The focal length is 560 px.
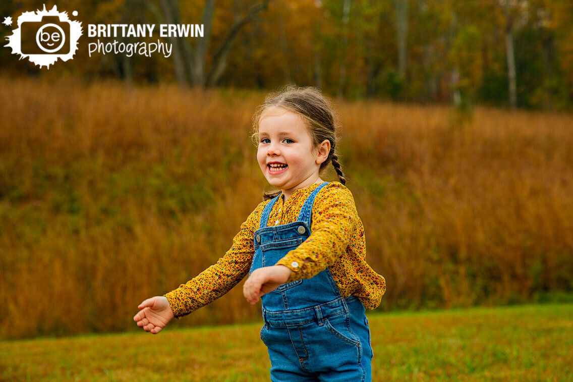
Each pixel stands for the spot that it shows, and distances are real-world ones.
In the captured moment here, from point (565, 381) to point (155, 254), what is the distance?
6.23m

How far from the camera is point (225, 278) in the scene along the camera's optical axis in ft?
8.57

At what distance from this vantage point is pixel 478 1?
1092 inches

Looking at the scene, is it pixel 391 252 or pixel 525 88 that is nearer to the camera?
pixel 391 252

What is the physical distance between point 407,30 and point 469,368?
3446 cm

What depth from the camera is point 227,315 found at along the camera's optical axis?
26.8ft

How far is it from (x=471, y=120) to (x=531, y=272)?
7.98 metres

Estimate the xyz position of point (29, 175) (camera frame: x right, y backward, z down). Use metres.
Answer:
(-5.55, -12.04, -0.33)

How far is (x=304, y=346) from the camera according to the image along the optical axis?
7.68 feet

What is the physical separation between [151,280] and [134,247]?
667 millimetres

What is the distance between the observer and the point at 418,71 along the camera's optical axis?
3434 centimetres

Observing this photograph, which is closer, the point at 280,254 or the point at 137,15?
the point at 280,254

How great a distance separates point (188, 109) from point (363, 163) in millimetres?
4861

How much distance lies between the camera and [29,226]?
35.0ft

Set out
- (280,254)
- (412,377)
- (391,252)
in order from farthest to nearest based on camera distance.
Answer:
(391,252), (412,377), (280,254)

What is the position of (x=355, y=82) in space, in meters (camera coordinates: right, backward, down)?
(4.02, -32.41, -6.29)

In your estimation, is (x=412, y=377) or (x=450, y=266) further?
(x=450, y=266)

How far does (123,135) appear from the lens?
43.9 feet

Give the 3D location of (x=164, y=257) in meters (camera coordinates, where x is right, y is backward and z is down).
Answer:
(-1.88, -8.62, 1.03)

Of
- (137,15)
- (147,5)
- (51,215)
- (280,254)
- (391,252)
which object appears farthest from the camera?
(137,15)

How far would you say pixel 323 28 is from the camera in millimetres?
27203

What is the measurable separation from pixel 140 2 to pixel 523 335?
2036 cm

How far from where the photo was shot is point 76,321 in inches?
306
